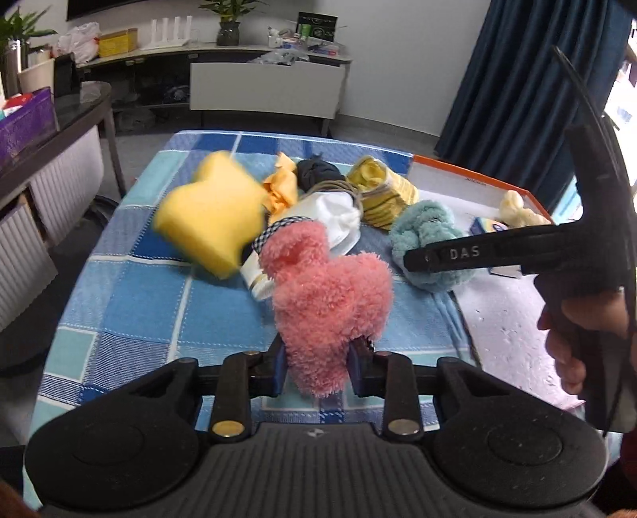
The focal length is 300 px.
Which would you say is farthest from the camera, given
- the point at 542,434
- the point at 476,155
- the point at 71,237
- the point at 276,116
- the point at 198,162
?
the point at 276,116

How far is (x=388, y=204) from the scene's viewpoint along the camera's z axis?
0.28m

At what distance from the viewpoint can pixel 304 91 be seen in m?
1.03

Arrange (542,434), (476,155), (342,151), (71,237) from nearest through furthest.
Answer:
(542,434)
(342,151)
(71,237)
(476,155)

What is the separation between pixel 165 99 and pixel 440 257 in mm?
1437

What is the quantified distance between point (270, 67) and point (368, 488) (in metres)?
1.23

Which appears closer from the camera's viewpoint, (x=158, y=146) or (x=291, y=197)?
(x=291, y=197)

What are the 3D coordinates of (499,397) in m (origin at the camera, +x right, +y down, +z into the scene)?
(0.049, 0.034, 0.065)

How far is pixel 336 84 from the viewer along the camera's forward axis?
1.02m

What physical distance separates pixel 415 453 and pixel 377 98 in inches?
71.64

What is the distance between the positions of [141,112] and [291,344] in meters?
1.59

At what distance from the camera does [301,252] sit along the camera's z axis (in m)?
0.13

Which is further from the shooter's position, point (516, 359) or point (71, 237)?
point (71, 237)

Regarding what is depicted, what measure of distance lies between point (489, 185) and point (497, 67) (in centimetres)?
124.3

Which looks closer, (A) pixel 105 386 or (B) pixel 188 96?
(A) pixel 105 386

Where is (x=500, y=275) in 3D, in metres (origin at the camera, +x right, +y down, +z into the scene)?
(0.208, 0.003, 0.294)

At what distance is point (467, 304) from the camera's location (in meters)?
0.25

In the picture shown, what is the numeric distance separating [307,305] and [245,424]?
0.226 feet

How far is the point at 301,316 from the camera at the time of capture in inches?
5.01

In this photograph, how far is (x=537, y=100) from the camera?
2.631ft

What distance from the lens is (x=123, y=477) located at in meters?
0.04

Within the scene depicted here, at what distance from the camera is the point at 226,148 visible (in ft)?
1.24

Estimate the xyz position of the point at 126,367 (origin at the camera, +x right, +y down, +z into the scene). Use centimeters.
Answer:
(-12.7, 6.3, 16.1)
